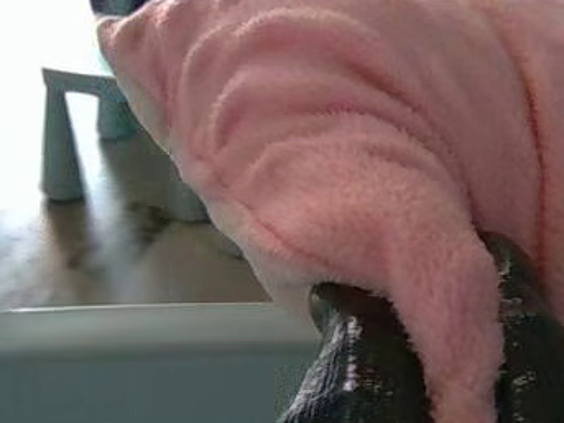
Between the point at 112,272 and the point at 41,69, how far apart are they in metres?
0.355

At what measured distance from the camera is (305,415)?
0.063 meters

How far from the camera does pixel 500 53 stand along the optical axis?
112 mm

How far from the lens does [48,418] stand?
0.280 m

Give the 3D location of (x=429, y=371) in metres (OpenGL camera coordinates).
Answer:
(0.014, -0.015, -0.062)

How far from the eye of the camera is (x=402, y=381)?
62 mm

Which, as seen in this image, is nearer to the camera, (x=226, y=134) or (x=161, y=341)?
(x=226, y=134)

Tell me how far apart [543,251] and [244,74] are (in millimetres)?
56

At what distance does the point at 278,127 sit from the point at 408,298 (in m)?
0.044

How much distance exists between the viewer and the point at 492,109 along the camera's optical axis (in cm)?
10.4

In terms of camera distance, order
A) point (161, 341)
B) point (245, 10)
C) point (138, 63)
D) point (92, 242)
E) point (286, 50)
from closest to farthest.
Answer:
point (286, 50), point (245, 10), point (138, 63), point (161, 341), point (92, 242)

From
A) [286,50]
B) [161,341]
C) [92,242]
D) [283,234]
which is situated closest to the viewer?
[283,234]

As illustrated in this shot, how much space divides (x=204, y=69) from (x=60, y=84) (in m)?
1.129

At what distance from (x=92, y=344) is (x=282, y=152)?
0.643 feet

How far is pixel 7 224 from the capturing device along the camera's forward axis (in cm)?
124.2

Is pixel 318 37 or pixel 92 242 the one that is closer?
pixel 318 37

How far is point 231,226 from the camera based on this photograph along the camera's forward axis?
106mm

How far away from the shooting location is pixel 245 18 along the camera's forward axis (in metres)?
0.128

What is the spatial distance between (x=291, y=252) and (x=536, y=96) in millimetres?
53

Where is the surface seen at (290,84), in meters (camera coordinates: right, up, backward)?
(0.002, 0.019, -0.103)

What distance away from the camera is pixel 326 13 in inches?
4.28

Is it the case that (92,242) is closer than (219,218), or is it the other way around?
(219,218)

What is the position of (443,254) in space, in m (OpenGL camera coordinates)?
(0.017, -0.005, -0.068)
